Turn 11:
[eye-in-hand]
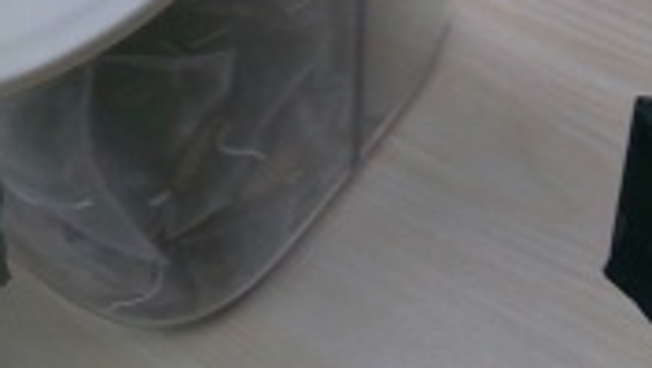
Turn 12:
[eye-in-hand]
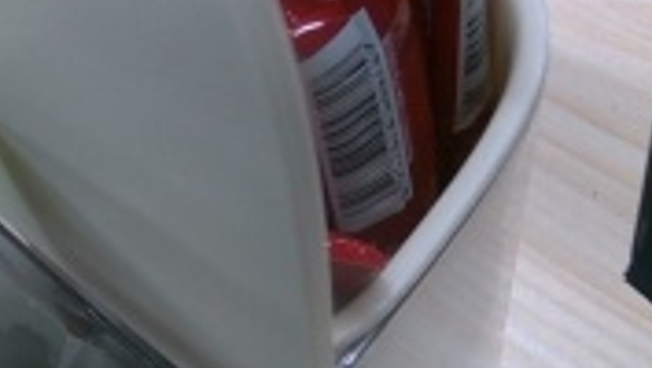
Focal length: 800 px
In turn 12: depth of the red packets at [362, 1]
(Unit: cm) 9.5
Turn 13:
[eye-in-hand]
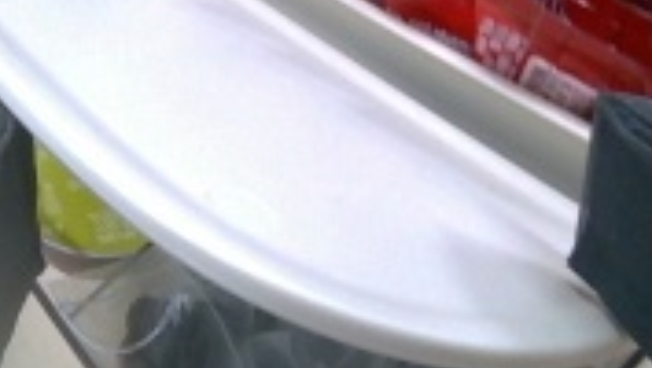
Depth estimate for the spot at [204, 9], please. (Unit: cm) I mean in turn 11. 12.7
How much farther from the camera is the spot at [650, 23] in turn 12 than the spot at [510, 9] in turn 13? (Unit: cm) 15.0
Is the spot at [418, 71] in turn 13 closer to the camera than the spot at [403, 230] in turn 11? yep
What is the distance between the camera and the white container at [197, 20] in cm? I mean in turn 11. 12.7
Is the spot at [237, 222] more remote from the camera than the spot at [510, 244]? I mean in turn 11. nope
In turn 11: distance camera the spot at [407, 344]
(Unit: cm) 19.7
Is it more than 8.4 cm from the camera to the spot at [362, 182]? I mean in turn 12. yep
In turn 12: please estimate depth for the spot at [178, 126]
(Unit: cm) 6.5
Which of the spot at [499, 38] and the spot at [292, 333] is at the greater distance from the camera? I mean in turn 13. spot at [292, 333]
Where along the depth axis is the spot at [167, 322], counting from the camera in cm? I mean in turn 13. 17.8
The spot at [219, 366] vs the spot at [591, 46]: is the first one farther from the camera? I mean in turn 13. yep
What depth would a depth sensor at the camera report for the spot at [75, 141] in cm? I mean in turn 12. 8.2
